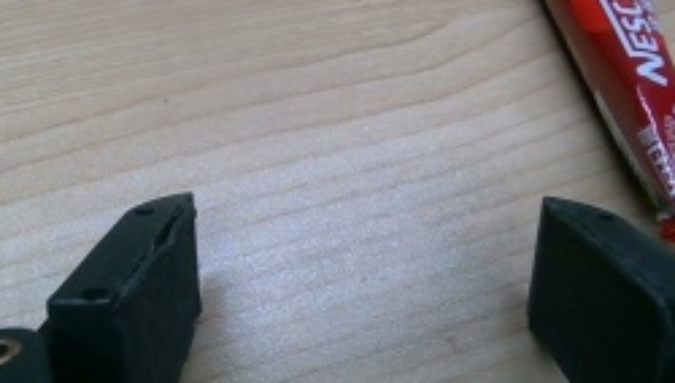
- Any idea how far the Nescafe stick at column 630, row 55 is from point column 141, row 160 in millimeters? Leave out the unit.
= 103
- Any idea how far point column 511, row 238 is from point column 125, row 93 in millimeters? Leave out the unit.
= 89
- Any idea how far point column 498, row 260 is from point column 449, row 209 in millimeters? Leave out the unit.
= 14
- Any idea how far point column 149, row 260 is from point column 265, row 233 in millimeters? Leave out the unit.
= 42
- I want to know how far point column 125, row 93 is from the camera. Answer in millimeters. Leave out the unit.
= 131
